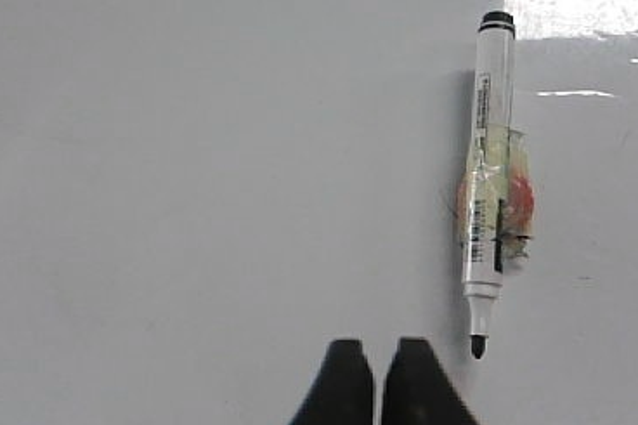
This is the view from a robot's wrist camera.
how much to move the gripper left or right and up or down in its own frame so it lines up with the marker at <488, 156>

right by 0.04 m, down by 0.04 m

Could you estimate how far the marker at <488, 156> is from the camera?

0.33 m

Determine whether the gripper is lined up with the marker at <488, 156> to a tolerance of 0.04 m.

nope

